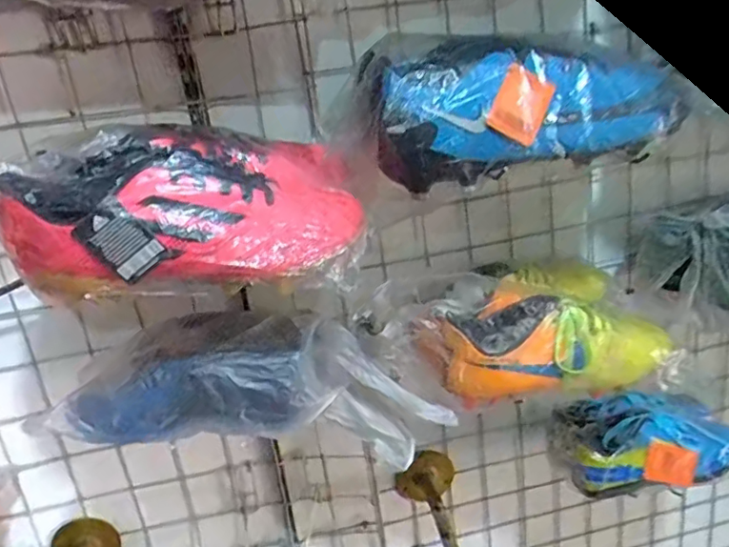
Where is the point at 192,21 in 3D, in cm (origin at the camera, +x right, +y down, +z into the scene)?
(-15.5, -22.7, 53.5)

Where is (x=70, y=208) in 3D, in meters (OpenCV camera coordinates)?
(-0.193, -0.043, 0.390)

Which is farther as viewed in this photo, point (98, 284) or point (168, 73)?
point (168, 73)

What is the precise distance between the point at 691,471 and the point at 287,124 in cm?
55.3

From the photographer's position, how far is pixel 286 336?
505 millimetres

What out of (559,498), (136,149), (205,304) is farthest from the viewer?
(559,498)

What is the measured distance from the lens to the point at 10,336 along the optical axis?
1.993 feet

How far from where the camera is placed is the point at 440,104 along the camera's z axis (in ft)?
1.438

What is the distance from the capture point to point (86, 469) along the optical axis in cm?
67.2

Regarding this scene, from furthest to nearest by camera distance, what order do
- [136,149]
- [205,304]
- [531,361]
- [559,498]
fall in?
[559,498] → [205,304] → [531,361] → [136,149]

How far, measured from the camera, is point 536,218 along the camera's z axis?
0.672 metres

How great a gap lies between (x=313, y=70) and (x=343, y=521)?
53.6 cm

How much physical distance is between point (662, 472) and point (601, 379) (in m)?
0.190

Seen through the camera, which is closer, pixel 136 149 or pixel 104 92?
pixel 136 149

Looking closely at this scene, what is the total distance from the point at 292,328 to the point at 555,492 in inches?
19.57

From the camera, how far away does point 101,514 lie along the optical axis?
0.691 metres

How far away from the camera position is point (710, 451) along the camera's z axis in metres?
0.633

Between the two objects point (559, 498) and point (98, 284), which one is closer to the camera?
point (98, 284)

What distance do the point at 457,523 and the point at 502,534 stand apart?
0.236ft

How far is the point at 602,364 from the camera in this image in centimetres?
51.6

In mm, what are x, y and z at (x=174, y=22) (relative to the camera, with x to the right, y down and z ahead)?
(-171, -226, 534)

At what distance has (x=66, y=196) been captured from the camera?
0.392 m

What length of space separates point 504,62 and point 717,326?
1.210ft
